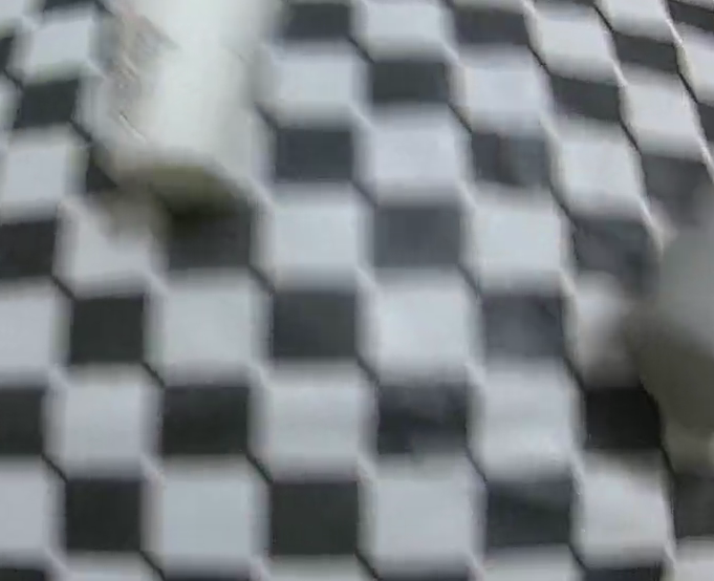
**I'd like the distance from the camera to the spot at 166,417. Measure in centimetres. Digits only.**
24.2

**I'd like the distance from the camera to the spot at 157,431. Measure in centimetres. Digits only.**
24.0

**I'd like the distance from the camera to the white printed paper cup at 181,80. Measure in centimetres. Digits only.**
21.7

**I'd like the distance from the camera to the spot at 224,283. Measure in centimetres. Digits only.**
25.8

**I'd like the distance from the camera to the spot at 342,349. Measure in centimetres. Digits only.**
25.3

